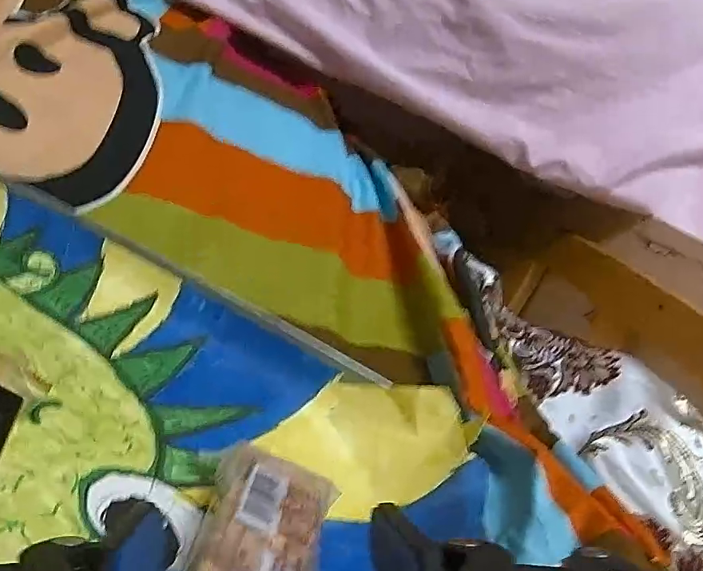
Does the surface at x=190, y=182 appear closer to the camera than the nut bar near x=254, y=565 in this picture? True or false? False.
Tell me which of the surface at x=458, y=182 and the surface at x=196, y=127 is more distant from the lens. The surface at x=458, y=182.
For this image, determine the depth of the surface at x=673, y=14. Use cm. 61.7 cm.
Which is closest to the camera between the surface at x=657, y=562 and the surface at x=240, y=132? The surface at x=657, y=562.
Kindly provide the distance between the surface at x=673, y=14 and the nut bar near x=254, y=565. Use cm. 76.5 cm.
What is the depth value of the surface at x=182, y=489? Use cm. 22.1 cm.
